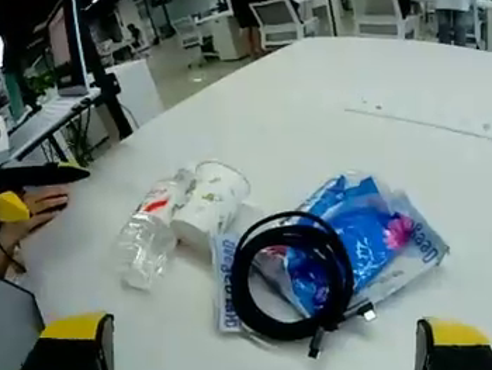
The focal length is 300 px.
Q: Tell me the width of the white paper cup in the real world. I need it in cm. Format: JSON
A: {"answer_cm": 5.1}
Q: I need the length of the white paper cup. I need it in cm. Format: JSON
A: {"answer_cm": 9.8}
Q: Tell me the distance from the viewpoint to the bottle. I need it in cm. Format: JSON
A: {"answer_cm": 29.0}
